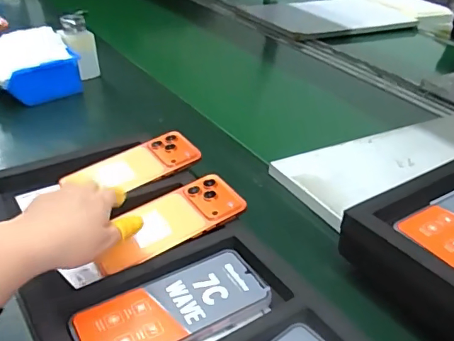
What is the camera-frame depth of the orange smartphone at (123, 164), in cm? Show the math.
Edges: (61, 185), (181, 133)
True size parallel to the image plane ≈ 16.2 cm
Apparent size = sqrt((181 - 61)^2 + (185 - 133)^2) = 131 px
Focal length ≈ 460 px
Depth = focal length * true size / apparent size = 460 * 16.2 / 131 = 56.9 cm
